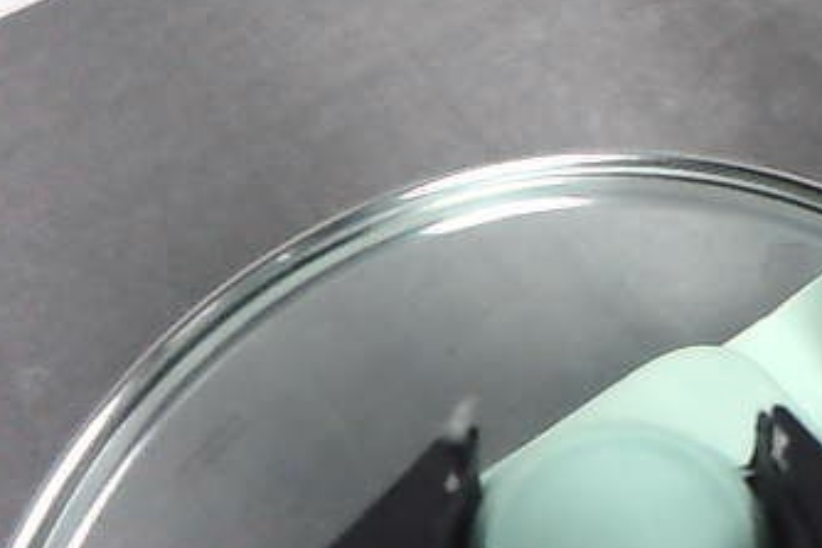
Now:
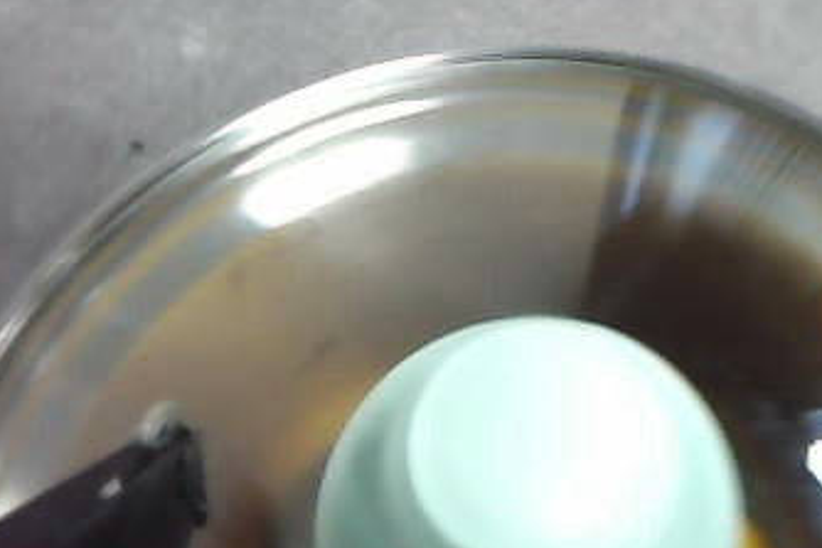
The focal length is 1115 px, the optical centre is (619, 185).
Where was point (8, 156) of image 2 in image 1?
[775, 74]
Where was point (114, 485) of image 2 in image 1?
on the gripper
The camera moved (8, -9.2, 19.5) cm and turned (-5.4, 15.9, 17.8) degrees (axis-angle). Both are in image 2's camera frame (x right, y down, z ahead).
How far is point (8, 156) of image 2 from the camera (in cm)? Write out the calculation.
In image 1: (775, 74)
Lens distortion: small
Corrected for the turn = (775, 74) rotated by (5.4, -15.9, -17.8) degrees = (409, -28)
Parallax in x = 409 - 8 = 401 px
Pixels from centre = 409 - 619 = -210 px
Depth = (focal length × move right - pixels from centre × move ahead) / parallax = (1115 × 8 - (-210) × 19.5) / 401 = (8920 - (-4095)) / 401 = 13015 / 401 = 32.5 cm
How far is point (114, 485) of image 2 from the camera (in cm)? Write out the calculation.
In image 1: it moves with the camera, so can't triangulate
Depth by eye ≈ 10.6 cm
